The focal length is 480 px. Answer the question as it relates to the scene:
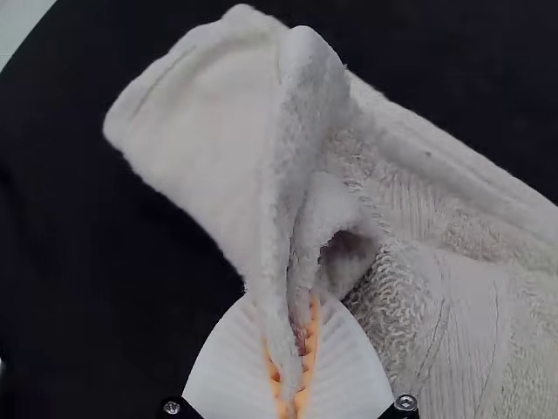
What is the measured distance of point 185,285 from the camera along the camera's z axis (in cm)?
22.4

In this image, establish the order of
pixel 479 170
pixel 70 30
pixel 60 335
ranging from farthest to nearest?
pixel 70 30, pixel 60 335, pixel 479 170

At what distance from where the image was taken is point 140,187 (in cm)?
25.7

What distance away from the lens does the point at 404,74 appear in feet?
0.716

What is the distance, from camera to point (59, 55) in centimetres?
34.6

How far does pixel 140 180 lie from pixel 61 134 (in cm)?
9.8

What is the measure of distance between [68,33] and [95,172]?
17.4 centimetres

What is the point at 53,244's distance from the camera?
0.890ft

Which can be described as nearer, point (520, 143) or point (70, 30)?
point (520, 143)

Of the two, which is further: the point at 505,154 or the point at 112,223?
the point at 112,223

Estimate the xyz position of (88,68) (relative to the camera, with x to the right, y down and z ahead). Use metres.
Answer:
(-0.148, -0.114, 0.317)

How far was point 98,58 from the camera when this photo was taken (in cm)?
31.6

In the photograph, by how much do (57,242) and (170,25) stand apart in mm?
161

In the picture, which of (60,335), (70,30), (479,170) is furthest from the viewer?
(70,30)

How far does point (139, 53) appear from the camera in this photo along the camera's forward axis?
11.63 inches

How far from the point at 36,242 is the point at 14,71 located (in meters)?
0.217

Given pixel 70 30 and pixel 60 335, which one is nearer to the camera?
pixel 60 335

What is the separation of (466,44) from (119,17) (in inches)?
10.23

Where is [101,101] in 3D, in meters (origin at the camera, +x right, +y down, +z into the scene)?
(-0.125, -0.080, 0.296)

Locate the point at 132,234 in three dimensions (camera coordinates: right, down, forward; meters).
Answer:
(-0.083, 0.008, 0.248)

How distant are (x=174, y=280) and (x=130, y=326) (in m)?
0.036

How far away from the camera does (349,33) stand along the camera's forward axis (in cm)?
23.9

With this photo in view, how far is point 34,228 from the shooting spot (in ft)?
0.929
